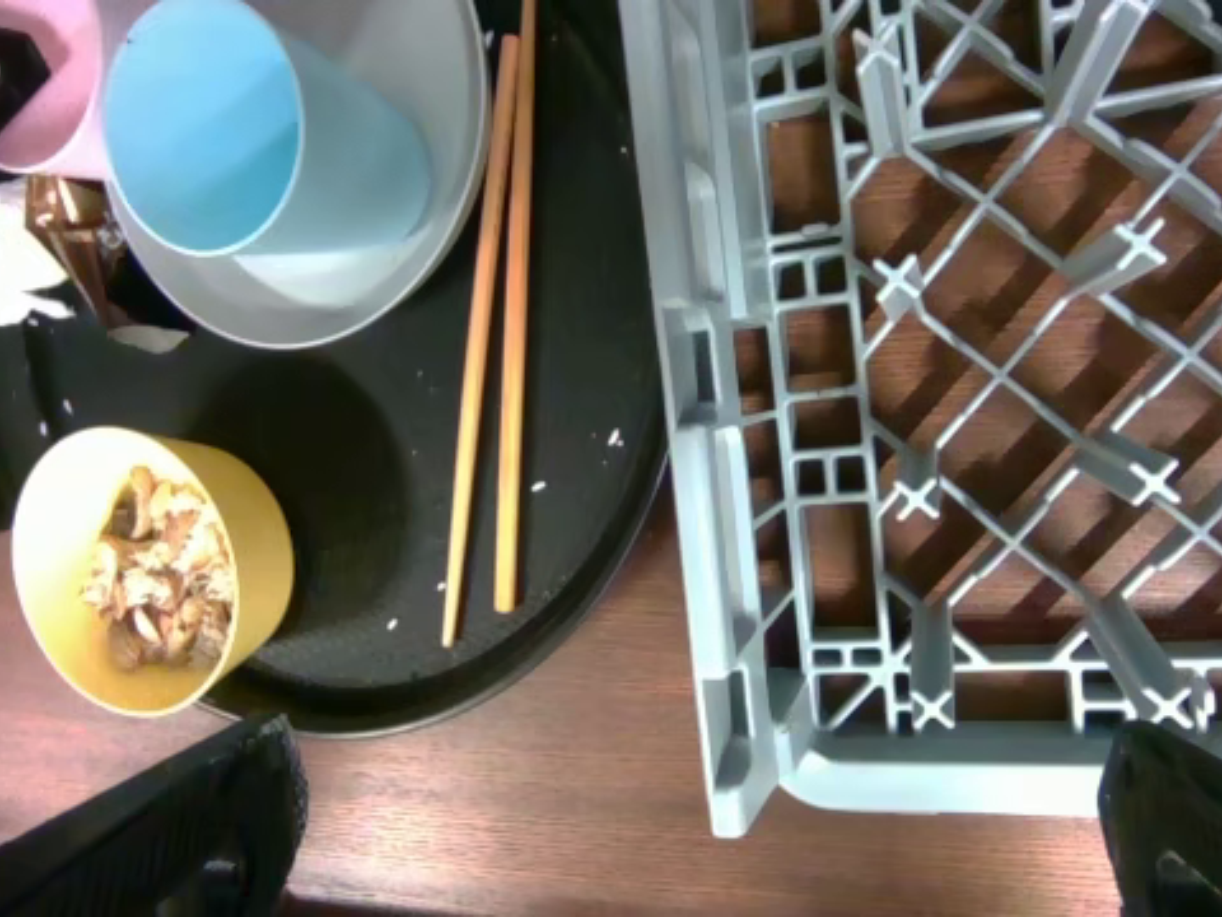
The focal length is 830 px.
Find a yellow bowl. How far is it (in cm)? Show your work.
Pixel: (77, 480)
Endpoints: (13, 548), (285, 605)
Apparent size = √((285 − 13)² + (605 − 548)²) = 278 px
True size ≈ 12.2 cm
Depth = focal length × true size / apparent size = 830 × 12.2 / 278 = 36.4 cm
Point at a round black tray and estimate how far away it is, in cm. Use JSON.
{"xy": [332, 416], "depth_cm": 35.3}
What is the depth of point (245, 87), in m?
0.27
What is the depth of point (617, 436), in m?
0.32
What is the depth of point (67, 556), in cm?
36.9
